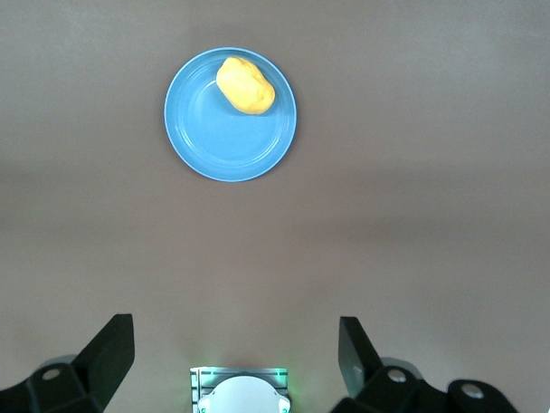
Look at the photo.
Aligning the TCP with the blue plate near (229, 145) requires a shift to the left.
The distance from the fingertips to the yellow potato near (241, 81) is 38.8 cm.
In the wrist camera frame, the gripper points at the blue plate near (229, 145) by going up.
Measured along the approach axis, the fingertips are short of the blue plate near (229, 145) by 40.7 cm.
